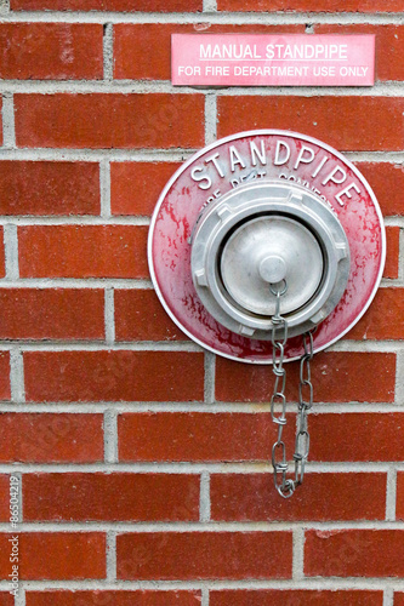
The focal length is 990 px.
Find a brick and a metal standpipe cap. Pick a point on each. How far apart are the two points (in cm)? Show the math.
Brick: pixel (155, 45), depth ≈ 103.6 cm
Metal standpipe cap: pixel (269, 257), depth ≈ 97.5 cm
Difference across the image ≈ 25.4 cm
Depth difference = 103.6 - 97.5 = 6.1 cm
Straight-line distance = √(difference across the image² + depth difference²) = √(25.4² + 6.1²) = 26.1 cm
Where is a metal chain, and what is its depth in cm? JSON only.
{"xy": [279, 399], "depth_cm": 109.5}
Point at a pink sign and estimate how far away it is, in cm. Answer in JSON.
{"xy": [271, 61], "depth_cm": 103.6}
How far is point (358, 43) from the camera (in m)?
1.04
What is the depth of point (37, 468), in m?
1.11
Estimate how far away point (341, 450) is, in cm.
110.2
